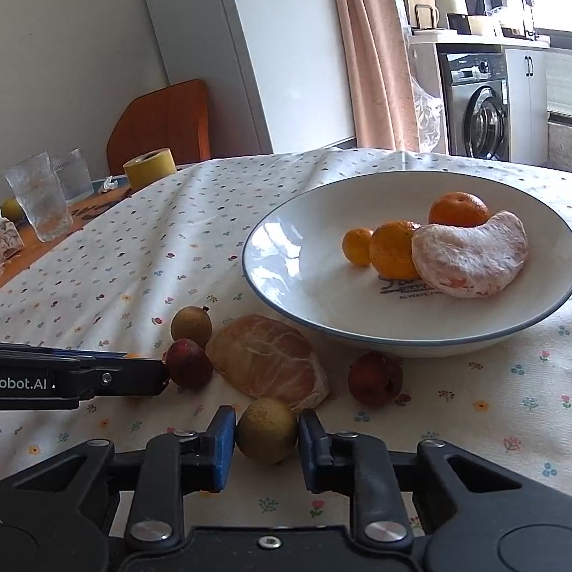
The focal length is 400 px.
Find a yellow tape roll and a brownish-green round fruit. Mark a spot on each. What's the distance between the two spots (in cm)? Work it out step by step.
Yellow tape roll: pixel (149, 166), depth: about 56.3 cm
Brownish-green round fruit: pixel (267, 430), depth: about 12.9 cm
Difference across the image: about 32.8 cm
Depth difference = 56.3 - 12.9 = 43.4 cm
Straight-line distance = sqrt(difference across the image^2 + depth difference^2) = sqrt(32.8^2 + 43.4^2) = 54.4 cm
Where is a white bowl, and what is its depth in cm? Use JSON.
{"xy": [285, 256], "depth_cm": 26.3}
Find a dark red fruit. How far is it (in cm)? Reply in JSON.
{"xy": [188, 363], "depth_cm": 20.3}
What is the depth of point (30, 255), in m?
0.487
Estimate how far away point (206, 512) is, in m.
0.149
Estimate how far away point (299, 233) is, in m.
0.281
